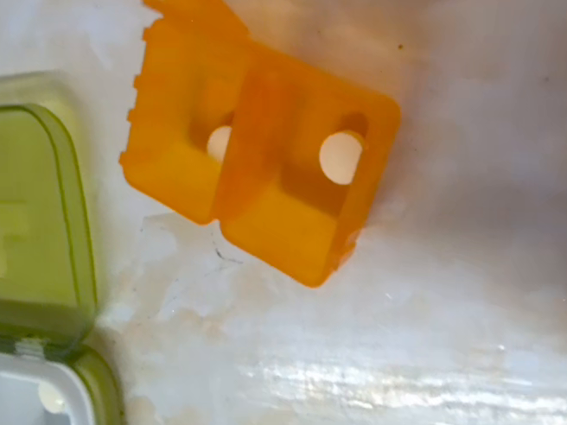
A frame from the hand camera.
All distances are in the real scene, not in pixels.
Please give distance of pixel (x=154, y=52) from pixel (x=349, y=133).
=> 51 millimetres
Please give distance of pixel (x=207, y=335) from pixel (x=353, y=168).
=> 70 millimetres
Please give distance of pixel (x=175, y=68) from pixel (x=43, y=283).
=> 93 millimetres
